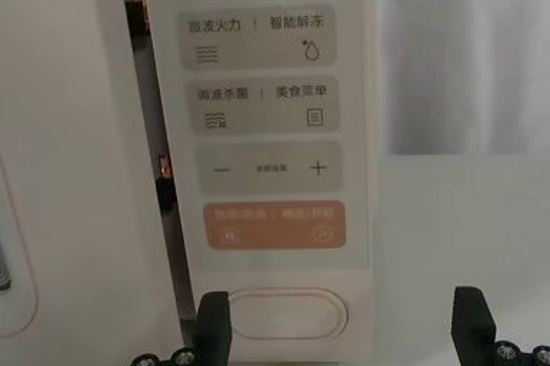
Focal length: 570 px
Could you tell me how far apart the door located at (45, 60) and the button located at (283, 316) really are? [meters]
0.153 meters
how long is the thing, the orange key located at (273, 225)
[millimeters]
59 millimeters
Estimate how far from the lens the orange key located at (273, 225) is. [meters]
0.235 meters
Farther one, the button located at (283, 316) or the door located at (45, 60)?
The button
